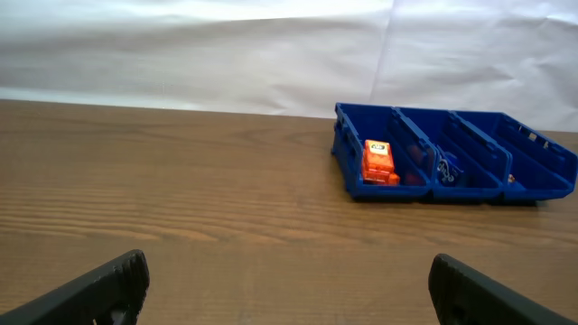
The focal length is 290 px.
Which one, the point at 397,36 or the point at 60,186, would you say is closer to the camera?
the point at 60,186

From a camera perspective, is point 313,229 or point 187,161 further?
point 187,161

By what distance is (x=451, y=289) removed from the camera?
0.258 ft

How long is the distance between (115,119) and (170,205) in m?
0.287

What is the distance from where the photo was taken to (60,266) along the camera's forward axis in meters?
0.277

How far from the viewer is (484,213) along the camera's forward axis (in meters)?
0.396

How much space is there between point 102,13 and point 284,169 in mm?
423

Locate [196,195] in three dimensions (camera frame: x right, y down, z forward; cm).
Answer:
(-11.2, 4.2, 38.0)

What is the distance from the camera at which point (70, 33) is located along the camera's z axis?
52.4cm

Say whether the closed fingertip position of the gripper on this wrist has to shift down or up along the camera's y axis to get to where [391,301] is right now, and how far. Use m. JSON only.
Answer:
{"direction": "down", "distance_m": 0.095}

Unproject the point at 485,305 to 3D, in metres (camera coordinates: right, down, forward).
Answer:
(0.046, 0.032, 0.066)

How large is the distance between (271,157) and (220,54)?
232mm

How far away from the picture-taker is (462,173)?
42.1cm

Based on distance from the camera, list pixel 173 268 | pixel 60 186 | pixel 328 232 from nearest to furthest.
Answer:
pixel 173 268 → pixel 328 232 → pixel 60 186

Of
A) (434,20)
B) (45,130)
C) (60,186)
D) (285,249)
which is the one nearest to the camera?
(285,249)

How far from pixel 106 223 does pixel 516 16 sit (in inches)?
29.05

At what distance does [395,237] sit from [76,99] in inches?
25.17

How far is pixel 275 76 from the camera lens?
57.4 centimetres

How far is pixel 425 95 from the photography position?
1.983ft

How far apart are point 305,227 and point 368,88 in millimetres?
365

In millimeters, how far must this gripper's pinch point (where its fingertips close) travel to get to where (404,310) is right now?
227

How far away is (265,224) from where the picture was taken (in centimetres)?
34.6

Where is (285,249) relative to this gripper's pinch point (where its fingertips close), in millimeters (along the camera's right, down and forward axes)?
(3, 58, 220)

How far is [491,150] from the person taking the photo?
0.391 metres

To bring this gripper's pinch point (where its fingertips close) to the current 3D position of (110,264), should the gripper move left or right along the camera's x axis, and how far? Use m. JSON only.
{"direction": "left", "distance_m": 0.051}

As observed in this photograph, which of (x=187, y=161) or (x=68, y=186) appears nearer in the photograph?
(x=68, y=186)

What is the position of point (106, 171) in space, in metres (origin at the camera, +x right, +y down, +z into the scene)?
(-0.247, 0.012, 0.407)
